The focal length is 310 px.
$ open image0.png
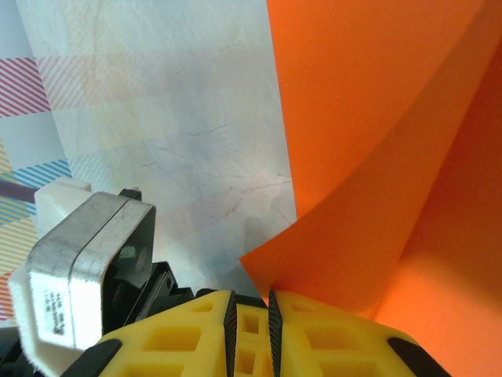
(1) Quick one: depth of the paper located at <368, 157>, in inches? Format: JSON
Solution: {"result_in": 4.1}
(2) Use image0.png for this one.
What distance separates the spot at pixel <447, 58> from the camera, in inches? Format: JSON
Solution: {"result_in": 3.0}
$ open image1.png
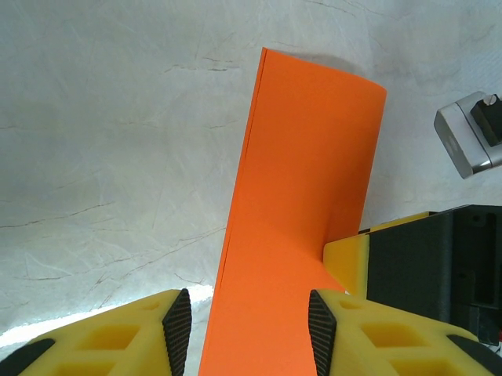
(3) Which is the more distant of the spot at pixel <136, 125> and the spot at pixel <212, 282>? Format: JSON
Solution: {"result": "spot at pixel <212, 282>"}
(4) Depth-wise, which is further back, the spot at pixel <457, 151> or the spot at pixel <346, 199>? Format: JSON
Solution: {"result": "spot at pixel <346, 199>"}
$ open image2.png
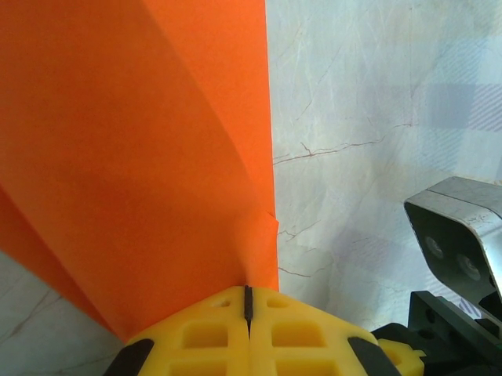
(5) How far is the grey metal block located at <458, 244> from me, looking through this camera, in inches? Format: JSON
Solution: {"result_in": 4.3}
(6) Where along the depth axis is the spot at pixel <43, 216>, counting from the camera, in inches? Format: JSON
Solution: {"result_in": 2.1}
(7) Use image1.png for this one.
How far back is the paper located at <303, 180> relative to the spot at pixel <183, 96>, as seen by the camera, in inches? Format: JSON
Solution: {"result_in": 1.7}
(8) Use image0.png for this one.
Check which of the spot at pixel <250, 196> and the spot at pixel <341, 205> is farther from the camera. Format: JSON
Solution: {"result": "spot at pixel <250, 196>"}
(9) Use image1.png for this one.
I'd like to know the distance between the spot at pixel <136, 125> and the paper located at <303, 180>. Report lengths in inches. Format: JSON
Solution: {"result_in": 3.9}
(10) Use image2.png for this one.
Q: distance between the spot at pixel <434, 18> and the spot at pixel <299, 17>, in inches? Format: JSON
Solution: {"result_in": 4.7}
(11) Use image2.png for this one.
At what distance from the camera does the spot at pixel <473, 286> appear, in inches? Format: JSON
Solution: {"result_in": 4.7}
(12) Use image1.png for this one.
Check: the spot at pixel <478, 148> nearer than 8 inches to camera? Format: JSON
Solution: {"result": true}
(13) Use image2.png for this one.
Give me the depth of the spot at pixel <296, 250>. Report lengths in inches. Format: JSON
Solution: {"result_in": 4.5}
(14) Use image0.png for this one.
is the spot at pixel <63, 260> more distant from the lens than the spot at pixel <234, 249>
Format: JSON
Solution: {"result": false}
